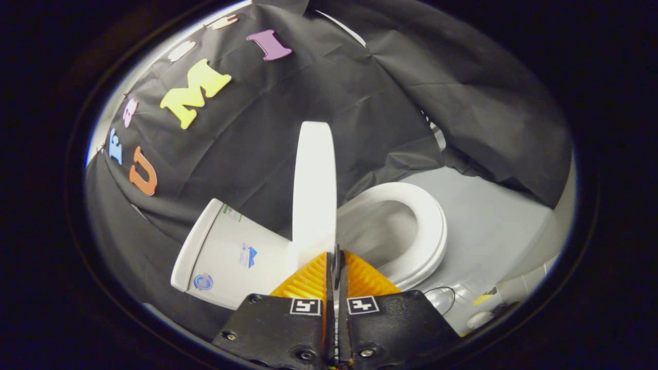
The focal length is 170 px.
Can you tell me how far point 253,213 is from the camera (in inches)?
41.51

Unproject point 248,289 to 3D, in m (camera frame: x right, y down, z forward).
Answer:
(-0.209, 0.286, 0.288)

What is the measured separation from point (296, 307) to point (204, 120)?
3.359 feet

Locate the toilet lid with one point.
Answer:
[313, 190]

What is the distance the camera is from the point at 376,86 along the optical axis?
2.543 feet

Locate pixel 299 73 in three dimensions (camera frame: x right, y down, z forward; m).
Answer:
(-0.189, -0.726, 0.683)

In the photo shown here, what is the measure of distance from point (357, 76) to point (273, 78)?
0.47 metres

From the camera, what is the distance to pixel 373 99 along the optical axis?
2.765ft

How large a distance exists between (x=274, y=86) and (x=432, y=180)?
1.14 metres

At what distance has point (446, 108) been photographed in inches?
20.99

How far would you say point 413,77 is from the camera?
52.9 cm

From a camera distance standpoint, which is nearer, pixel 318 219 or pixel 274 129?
pixel 318 219

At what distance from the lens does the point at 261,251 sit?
0.44 metres

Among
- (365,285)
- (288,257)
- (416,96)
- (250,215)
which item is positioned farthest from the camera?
(250,215)

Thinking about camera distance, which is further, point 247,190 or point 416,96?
point 247,190

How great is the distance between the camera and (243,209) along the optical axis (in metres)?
1.01

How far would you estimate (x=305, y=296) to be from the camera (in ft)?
0.25

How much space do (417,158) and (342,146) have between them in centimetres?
53.4
